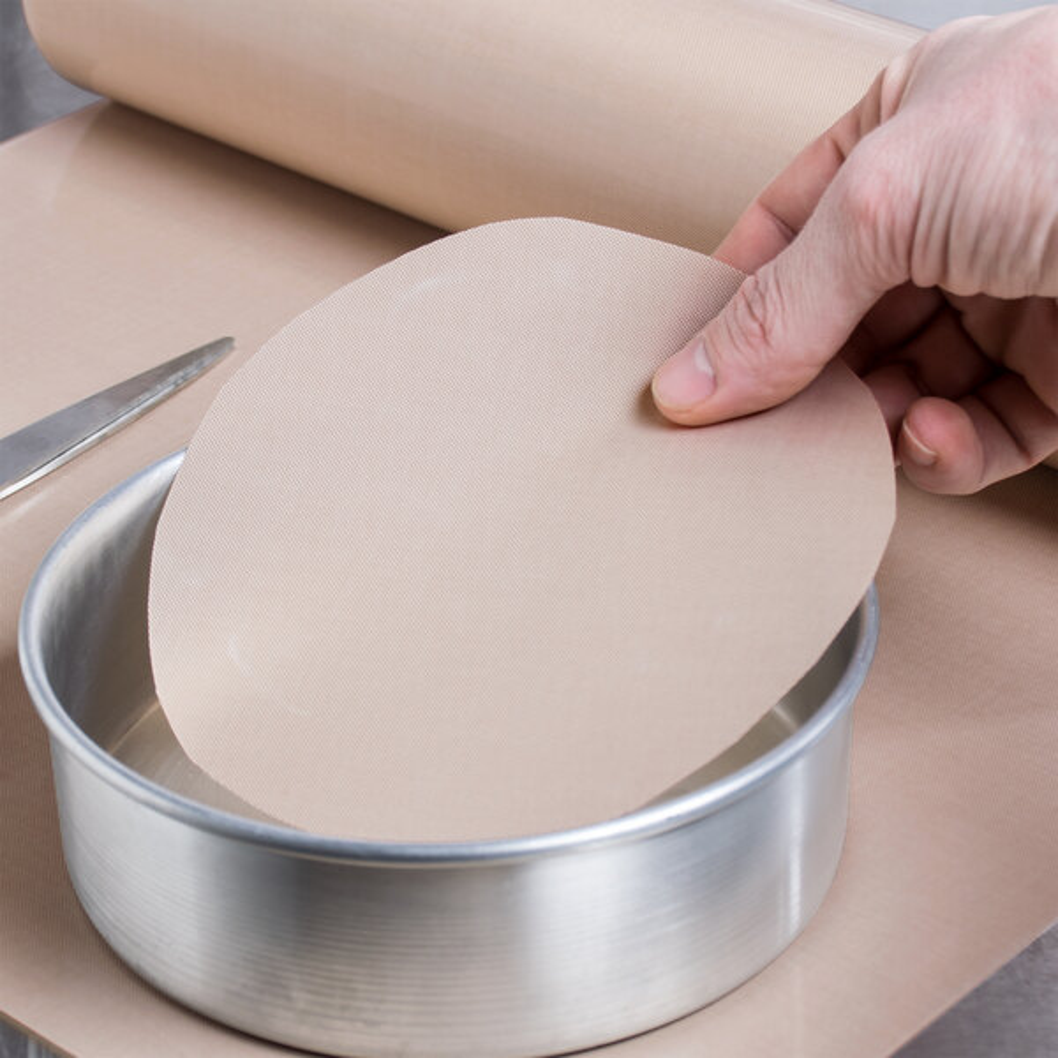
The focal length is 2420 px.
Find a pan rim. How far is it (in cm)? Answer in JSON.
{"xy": [357, 847], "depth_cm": 41.4}
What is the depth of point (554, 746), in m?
0.445
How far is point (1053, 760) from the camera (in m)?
0.523
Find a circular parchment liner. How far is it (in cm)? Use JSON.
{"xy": [499, 547], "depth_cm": 47.6}
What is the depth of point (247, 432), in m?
0.509
